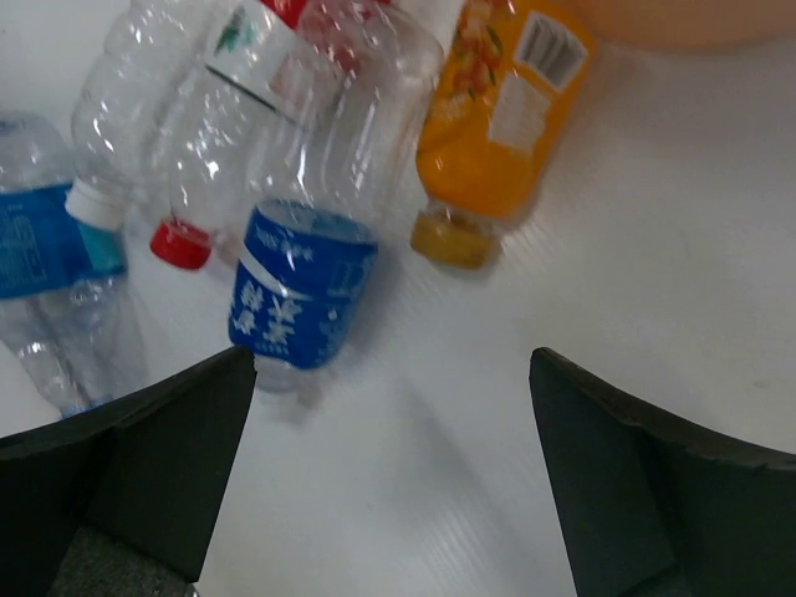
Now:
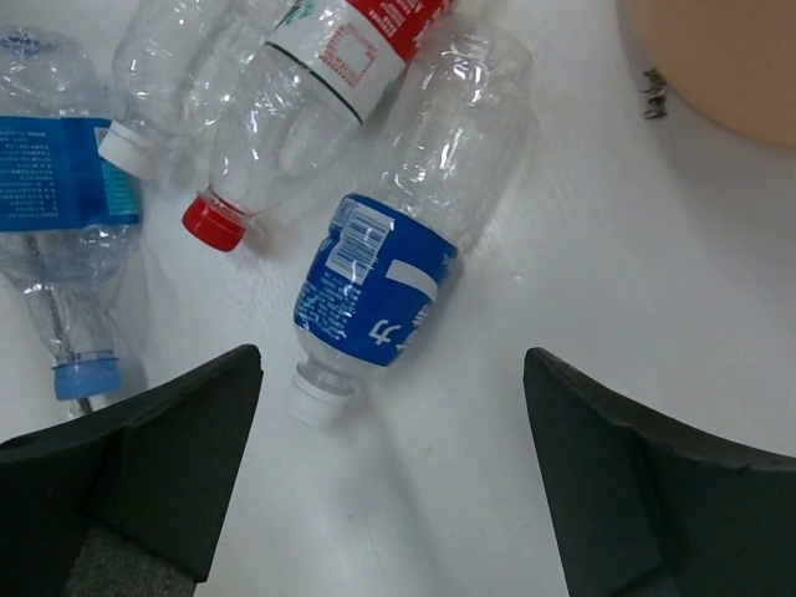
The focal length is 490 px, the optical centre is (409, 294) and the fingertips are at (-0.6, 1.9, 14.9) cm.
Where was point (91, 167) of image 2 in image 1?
[69, 228]
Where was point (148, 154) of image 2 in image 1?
[112, 205]
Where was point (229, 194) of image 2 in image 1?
[189, 217]
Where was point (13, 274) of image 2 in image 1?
[10, 339]
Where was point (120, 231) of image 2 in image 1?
[106, 283]
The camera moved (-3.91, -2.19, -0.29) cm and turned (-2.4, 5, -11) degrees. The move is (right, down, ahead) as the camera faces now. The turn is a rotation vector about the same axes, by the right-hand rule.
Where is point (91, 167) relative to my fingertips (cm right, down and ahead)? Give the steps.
Match in image 1: (69, 228)
Lens distortion: small
With the camera's turn undone = (69, 228) rotated by (2.4, -5, 11) degrees = (21, 129)
Shift in x = 21 − 91 = -70 px
Pixels from centre = 21 − 409 = -388 px
Depth = (focal length × move right − pixels from centre × move ahead) ÷ shift = (490 × (-3.91) − (-388) × (-0.29)) ÷ (-70) = (-1915.9 − 112.52) ÷ (-70) = -2028.42 ÷ (-70) = 29.0 cm
Right of the camera ≈ -19.1 cm
Down from the camera ≈ -7.7 cm
From the fingertips = (right, down, depth) − fingertips = (-19.1, -7.7, 29.0) − (-0.6, 1.9, 14.9) = (-18.5, -9.6, 14.1) cm
Between the fingers? no
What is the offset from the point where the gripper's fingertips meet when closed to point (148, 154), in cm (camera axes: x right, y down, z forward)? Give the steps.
Match in image 1: (112, 205)
Lens distortion: small
With the camera's turn undone = (112, 205) rotated by (2.4, -5, 11) degrees = (73, 114)
Shift in x = 73 − 148 = -75 px
Pixels from centre = 73 − 409 = -336 px
Depth = (focal length × move right − pixels from centre × move ahead) ÷ shift = (490 × (-3.91) − (-336) × (-0.29)) ÷ (-75) = (-1915.9 − 97.44) ÷ (-75) = -2013.34 ÷ (-75) = 26.8 cm
Right of the camera ≈ -14.4 cm
Down from the camera ≈ -7.8 cm
From the fingertips = (right, down, depth) − fingertips = (-14.4, -7.8, 26.8) − (-0.6, 1.9, 14.9) = (-13.8, -9.7, 11.9) cm
Between the fingers? no
